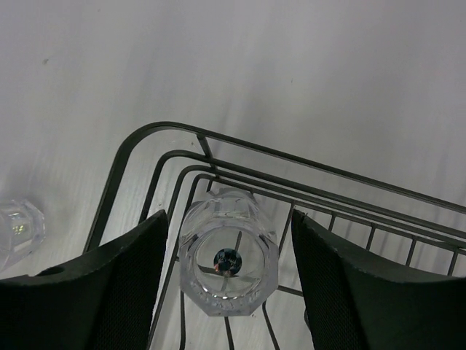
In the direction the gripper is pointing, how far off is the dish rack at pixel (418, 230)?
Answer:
3.0 cm
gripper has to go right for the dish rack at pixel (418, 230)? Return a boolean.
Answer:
true
